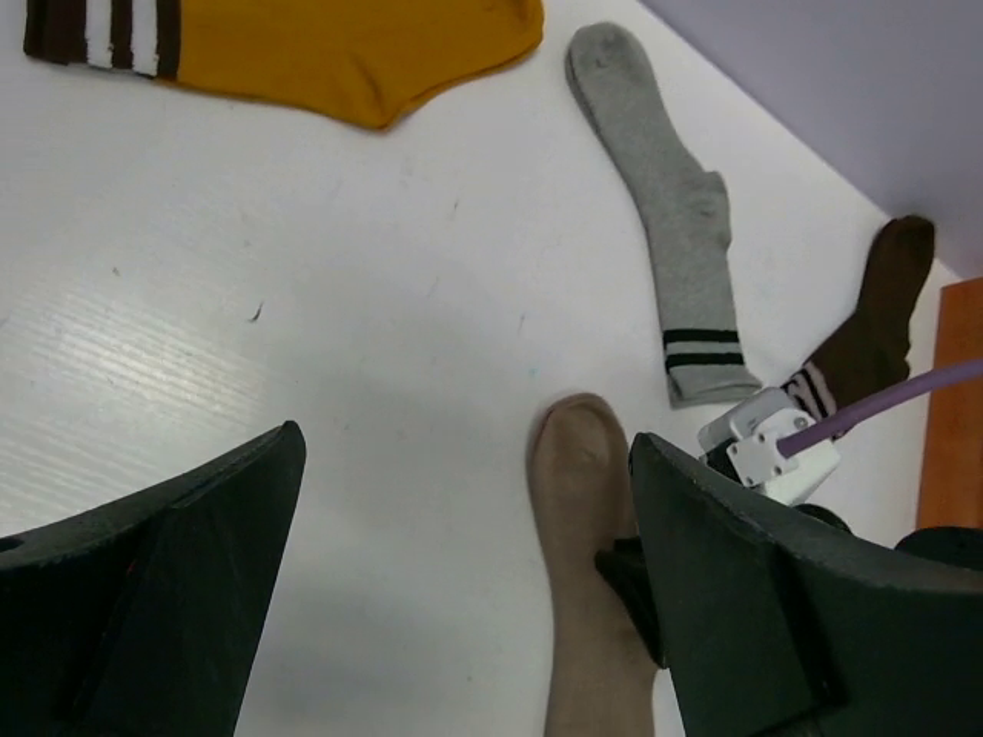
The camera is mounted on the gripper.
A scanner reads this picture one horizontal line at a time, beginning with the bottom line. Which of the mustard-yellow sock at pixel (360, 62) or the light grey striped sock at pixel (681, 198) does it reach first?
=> the light grey striped sock
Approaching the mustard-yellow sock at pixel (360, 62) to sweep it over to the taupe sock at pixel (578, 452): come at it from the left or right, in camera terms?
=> left
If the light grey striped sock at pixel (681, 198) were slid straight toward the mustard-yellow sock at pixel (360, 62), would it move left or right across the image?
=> left
